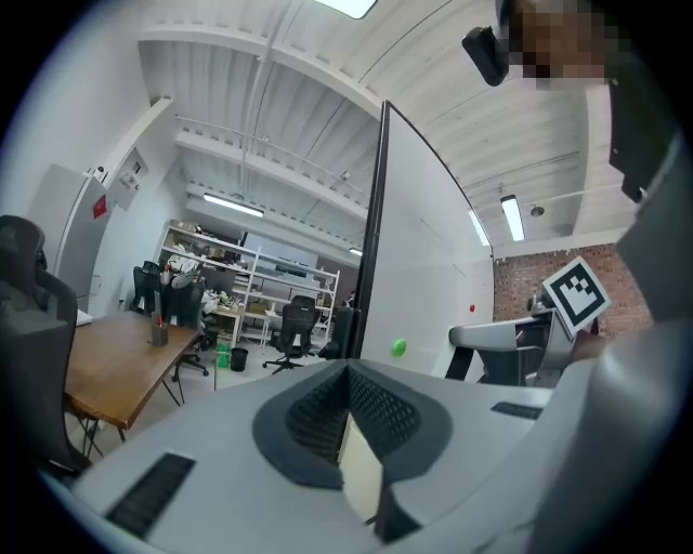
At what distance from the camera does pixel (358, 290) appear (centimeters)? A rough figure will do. About 26 centimeters.
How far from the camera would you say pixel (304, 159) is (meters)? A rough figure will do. That's 2.26 meters.
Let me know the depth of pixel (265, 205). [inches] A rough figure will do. About 153 inches from the camera.
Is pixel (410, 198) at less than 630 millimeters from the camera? Yes
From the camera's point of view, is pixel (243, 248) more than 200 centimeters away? Yes
